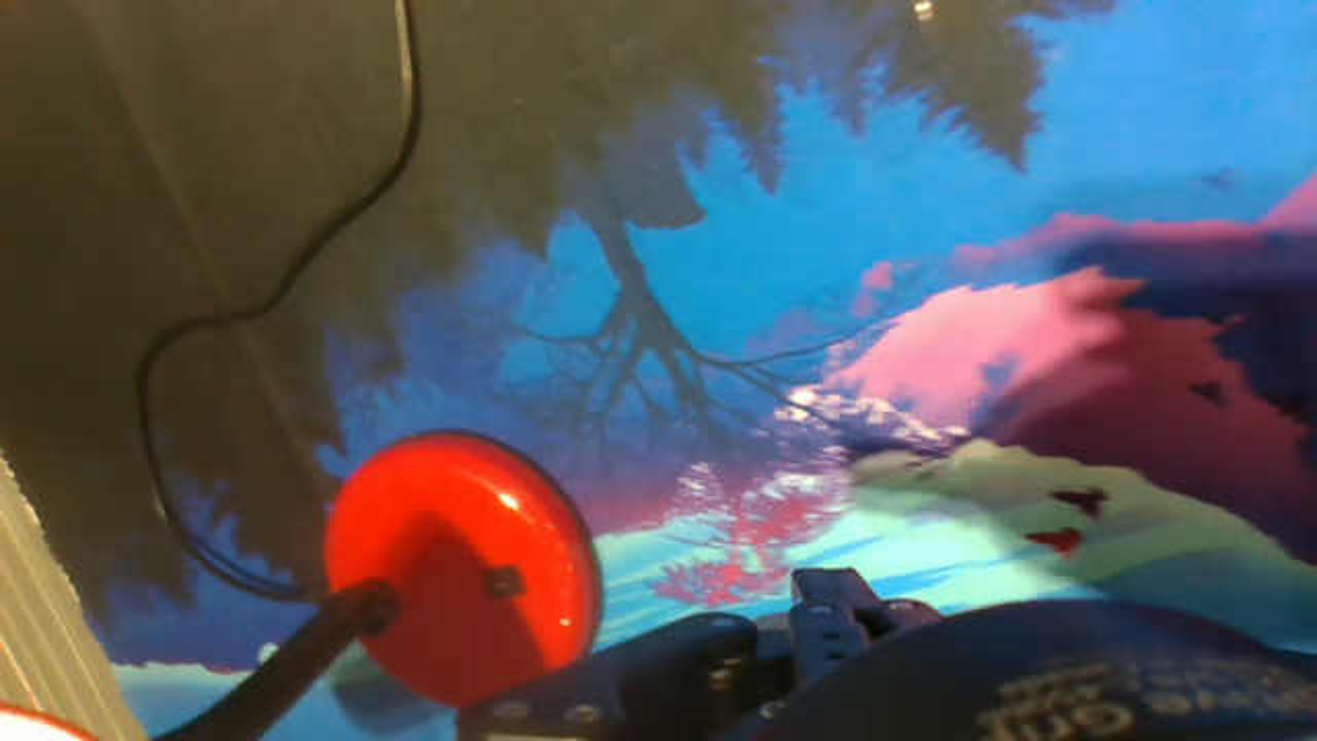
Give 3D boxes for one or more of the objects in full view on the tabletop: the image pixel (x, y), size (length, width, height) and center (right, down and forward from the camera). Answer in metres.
- red round plastic object: [494, 573], [0.128, 0.126, 0.026], [-0.093, 0.091, 0.448] m

